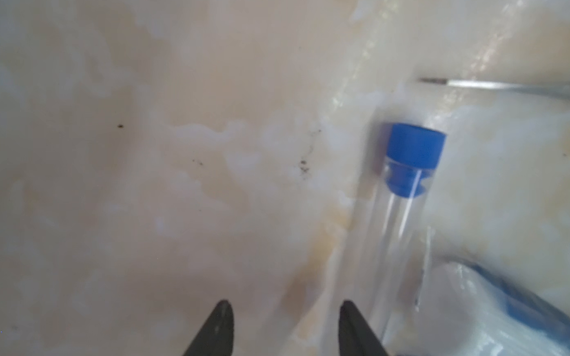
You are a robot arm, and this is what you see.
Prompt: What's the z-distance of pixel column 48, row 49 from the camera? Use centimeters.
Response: 8.6

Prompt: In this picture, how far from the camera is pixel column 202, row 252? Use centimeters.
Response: 10.9

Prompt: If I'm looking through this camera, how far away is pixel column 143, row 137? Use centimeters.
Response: 9.5

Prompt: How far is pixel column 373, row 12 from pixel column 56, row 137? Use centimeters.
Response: 11.4

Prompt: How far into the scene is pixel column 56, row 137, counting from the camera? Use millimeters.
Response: 95

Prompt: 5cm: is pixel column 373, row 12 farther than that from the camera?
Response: yes

